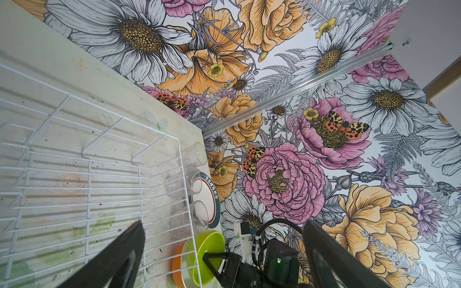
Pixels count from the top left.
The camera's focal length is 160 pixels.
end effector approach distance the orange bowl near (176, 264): 0.169 m
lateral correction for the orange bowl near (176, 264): Left
